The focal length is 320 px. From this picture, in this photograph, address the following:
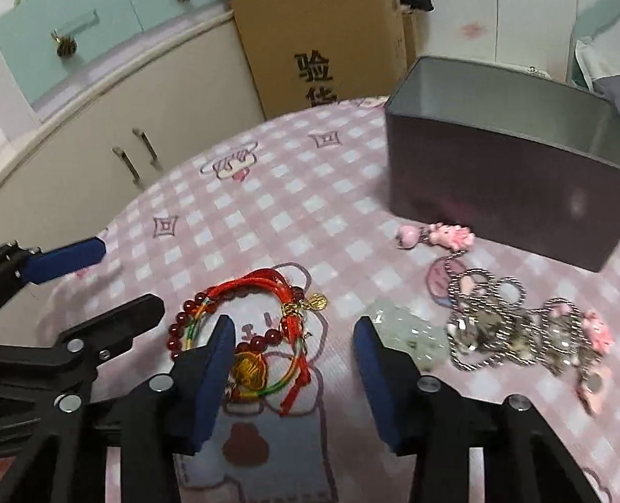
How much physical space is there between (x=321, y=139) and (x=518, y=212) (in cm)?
16.8

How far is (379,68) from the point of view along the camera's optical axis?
756mm

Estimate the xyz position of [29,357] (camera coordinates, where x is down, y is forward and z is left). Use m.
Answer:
(0.041, 0.079, 0.104)

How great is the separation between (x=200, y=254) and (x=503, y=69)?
0.769 ft

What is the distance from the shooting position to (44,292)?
46.2cm

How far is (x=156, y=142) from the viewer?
0.670 meters

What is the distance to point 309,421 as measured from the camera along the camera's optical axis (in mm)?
121

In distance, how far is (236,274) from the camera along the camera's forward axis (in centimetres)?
17.9

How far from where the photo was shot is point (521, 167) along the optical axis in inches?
4.62

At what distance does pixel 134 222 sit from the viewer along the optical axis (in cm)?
23.3

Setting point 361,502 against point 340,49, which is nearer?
point 361,502

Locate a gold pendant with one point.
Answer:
(318, 302)

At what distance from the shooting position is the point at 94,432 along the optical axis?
0.185ft

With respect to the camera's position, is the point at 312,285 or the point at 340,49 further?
the point at 340,49

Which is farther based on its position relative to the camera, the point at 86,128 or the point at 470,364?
the point at 86,128

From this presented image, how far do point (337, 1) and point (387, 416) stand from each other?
34.10 inches

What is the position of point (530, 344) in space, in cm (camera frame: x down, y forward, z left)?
(4.3, 11.8, -10.3)

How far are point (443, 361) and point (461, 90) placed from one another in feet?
0.572
